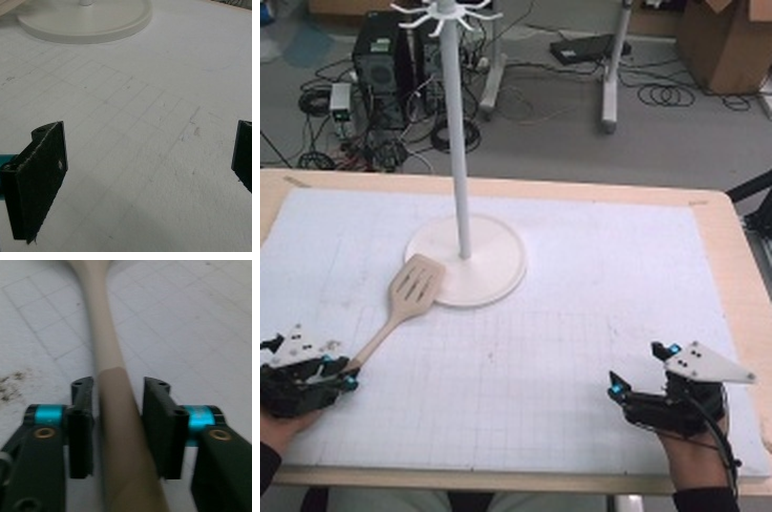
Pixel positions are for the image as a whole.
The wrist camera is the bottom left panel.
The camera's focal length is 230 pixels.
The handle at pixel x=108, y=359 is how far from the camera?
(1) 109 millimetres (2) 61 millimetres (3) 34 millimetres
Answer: (1) 109 millimetres
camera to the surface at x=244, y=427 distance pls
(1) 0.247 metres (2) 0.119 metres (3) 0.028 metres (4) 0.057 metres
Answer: (2) 0.119 metres
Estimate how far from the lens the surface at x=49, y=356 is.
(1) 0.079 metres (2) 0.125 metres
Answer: (2) 0.125 metres
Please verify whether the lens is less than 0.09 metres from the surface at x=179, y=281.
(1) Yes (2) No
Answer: (2) No
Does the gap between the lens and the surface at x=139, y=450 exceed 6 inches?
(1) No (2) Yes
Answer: (1) No
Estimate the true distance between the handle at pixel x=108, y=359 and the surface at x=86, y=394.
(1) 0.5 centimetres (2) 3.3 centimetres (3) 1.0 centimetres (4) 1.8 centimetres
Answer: (2) 3.3 centimetres
